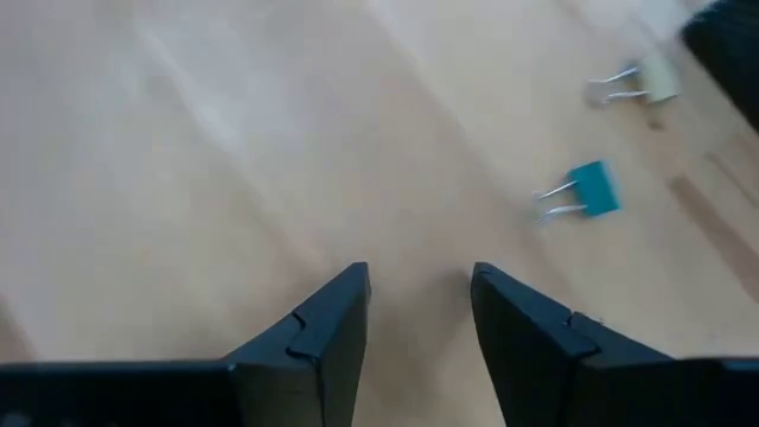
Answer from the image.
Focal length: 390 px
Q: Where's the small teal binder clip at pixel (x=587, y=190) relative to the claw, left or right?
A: right
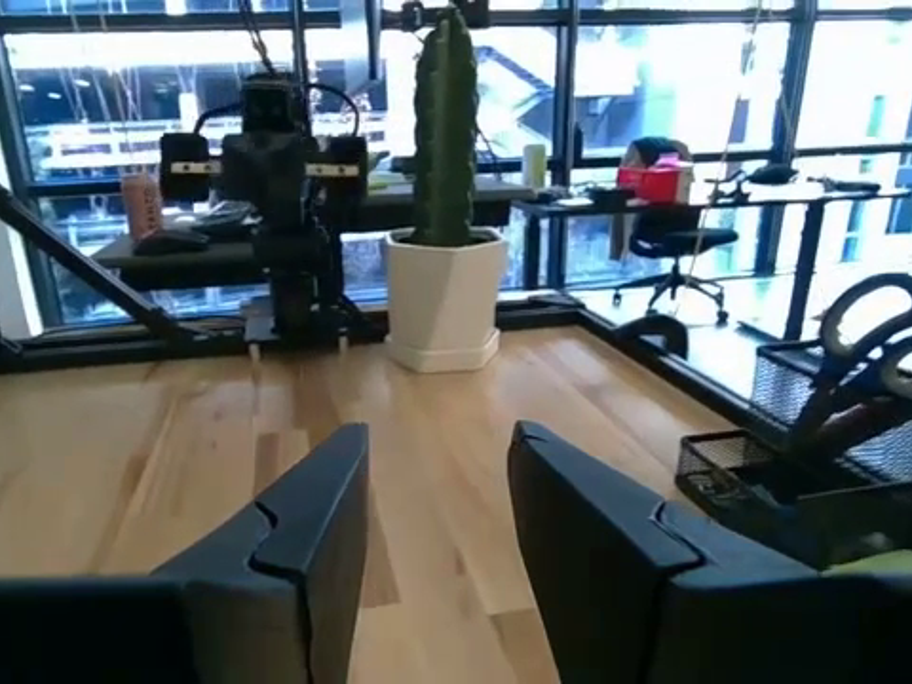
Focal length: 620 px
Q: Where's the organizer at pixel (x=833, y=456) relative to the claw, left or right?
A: right
